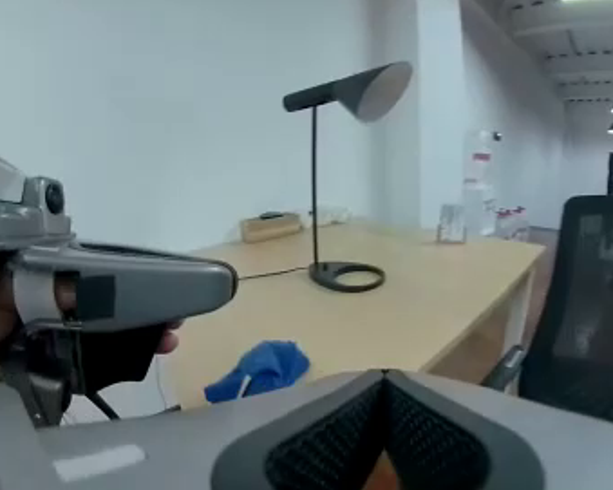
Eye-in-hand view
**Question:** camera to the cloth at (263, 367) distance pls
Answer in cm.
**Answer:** 30.2 cm

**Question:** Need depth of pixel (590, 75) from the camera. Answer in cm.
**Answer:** 236.0 cm

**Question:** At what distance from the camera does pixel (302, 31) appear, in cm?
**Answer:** 118.6 cm

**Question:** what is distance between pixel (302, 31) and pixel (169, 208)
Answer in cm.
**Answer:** 103.6 cm

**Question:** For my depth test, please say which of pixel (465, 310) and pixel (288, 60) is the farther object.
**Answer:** pixel (288, 60)

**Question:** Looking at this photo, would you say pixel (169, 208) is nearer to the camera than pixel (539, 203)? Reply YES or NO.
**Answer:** YES

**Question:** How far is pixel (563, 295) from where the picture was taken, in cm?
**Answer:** 37.5 cm

